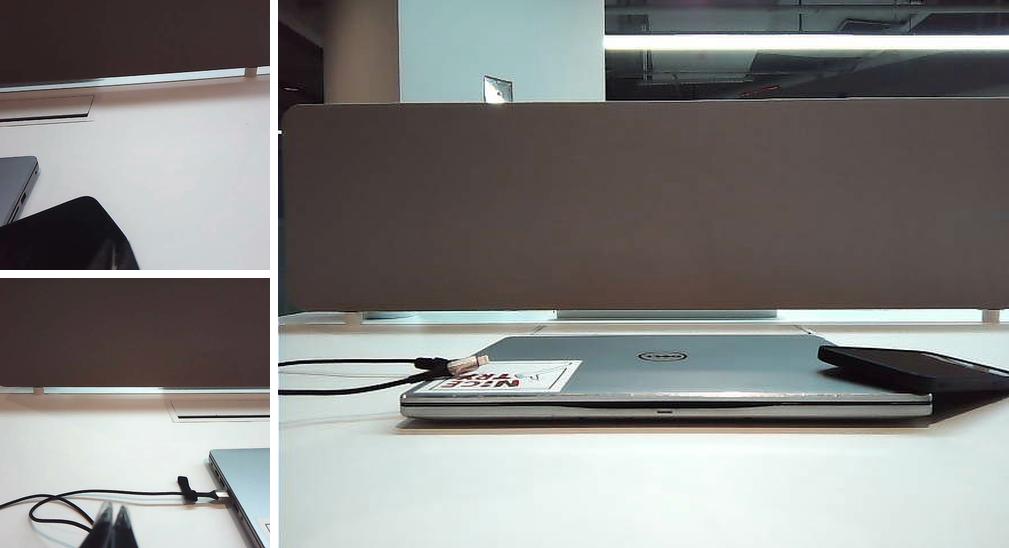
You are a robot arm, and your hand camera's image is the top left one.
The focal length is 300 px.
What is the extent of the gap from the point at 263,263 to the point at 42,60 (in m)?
0.512

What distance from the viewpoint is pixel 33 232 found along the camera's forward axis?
0.270 meters

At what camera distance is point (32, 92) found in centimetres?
62.5

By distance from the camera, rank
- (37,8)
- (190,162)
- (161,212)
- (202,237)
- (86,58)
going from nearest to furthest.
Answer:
(202,237)
(161,212)
(190,162)
(37,8)
(86,58)

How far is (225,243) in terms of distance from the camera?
0.263m

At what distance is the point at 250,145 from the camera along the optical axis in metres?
0.394

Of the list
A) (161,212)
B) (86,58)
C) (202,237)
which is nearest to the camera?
(202,237)

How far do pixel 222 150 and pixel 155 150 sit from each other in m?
0.090

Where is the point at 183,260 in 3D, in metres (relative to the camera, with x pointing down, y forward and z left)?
(0.107, 0.253, -0.041)

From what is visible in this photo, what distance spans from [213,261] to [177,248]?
3.2cm

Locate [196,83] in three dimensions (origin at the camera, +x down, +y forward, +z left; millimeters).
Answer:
(-105, 602, -126)

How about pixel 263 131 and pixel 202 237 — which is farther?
pixel 263 131

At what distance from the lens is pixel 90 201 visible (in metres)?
0.311

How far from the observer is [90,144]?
43.0 cm

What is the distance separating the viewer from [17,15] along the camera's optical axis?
0.535 metres

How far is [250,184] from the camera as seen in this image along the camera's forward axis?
1.071ft

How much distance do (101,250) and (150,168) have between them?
133 mm

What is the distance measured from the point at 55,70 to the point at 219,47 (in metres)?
0.323

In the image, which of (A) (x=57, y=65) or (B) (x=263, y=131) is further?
(A) (x=57, y=65)

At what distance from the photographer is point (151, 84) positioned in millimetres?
617

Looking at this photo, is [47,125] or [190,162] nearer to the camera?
[190,162]

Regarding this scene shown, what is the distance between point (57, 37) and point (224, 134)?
1.154 ft

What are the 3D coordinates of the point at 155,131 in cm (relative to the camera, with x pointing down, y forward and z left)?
(-0.5, 44.7, -3.1)
